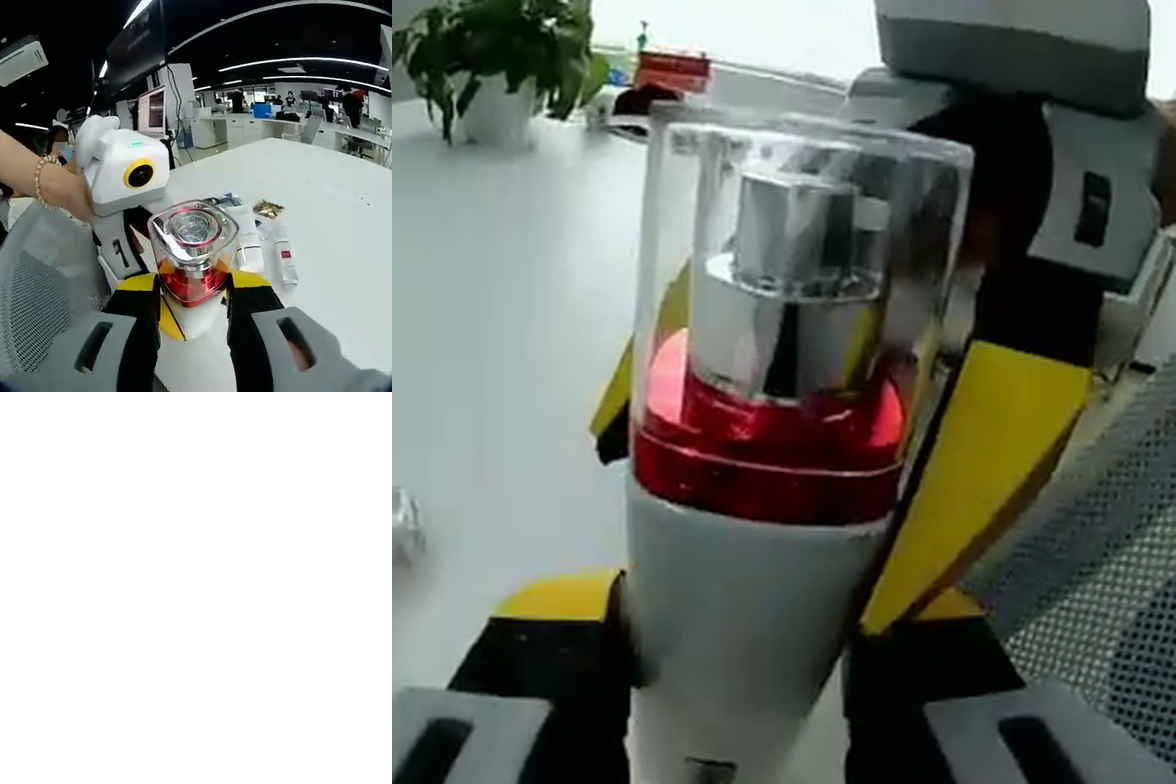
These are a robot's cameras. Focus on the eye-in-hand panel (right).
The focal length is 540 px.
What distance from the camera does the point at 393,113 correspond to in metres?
0.872

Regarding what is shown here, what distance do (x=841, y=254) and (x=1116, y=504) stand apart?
179 millimetres

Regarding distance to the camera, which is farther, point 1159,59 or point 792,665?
point 1159,59

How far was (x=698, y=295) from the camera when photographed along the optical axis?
67mm

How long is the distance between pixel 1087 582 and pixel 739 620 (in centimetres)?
16.7

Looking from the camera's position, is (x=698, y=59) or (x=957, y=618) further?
(x=698, y=59)

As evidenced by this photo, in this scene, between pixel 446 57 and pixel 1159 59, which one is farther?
pixel 1159 59

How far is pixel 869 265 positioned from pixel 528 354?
0.990ft

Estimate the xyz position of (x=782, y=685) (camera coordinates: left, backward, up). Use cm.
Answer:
(-0.1, -8.7, -5.3)

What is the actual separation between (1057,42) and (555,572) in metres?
0.246

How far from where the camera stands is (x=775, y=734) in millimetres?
94

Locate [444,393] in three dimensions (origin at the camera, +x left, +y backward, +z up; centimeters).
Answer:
(19.1, -26.4, -0.6)

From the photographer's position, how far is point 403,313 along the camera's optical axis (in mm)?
310

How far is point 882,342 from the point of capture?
6.9 cm

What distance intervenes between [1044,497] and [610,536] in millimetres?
185

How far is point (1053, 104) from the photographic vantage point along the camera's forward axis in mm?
112

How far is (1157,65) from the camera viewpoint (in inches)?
71.37

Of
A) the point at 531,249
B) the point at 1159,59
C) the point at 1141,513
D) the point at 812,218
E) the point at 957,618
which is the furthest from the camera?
the point at 1159,59

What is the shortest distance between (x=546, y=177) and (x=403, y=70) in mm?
2327

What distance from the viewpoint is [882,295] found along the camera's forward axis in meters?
0.067

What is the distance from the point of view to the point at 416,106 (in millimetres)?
956

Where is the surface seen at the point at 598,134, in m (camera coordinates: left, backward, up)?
(0.357, -0.920, 0.495)

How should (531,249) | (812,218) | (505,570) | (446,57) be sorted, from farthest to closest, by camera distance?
(446,57), (531,249), (505,570), (812,218)
